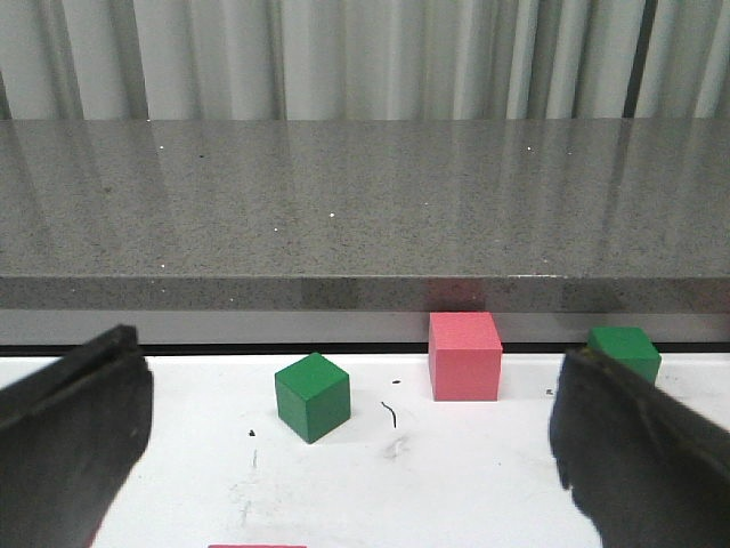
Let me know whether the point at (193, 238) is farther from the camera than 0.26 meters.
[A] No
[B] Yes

B

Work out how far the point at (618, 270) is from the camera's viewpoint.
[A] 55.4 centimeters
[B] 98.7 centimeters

A

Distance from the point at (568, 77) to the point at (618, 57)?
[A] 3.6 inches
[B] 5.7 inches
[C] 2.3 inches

A

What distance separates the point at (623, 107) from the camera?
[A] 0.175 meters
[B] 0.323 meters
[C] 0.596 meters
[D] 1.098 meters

D

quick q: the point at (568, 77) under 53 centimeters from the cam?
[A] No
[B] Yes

A

